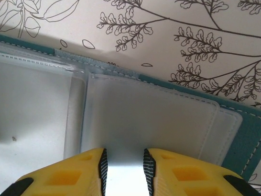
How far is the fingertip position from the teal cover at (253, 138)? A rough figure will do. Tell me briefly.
From the end effector fingertips to the teal cover at (253, 138) it is 6 cm.
